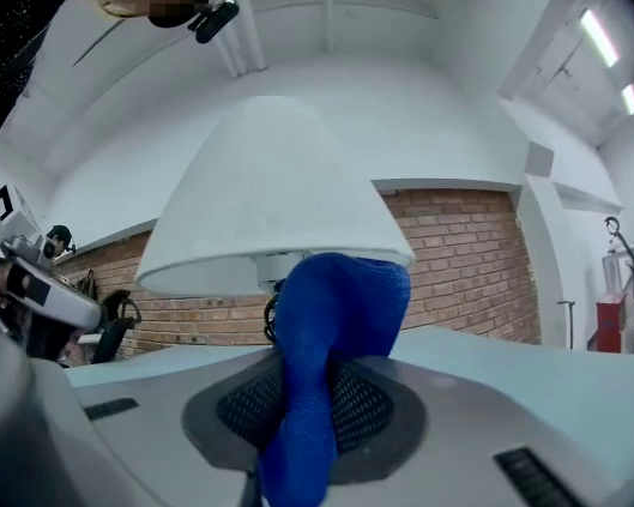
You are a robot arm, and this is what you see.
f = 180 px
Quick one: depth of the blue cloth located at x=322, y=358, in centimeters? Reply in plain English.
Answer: It's about 9.3 cm away.
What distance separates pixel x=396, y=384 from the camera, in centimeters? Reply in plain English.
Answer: The camera is 6.1 cm from pixel x=396, y=384.
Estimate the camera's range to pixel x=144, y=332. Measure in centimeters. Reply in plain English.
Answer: The depth is 76.0 cm.
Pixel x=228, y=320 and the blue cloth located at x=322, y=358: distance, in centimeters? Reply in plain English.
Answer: About 84.8 cm, straight-line.
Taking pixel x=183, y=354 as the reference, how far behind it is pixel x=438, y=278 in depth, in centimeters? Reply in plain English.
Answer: Around 21.9 cm deeper.
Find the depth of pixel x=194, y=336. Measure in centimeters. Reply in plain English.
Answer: Depth: 75.7 cm.
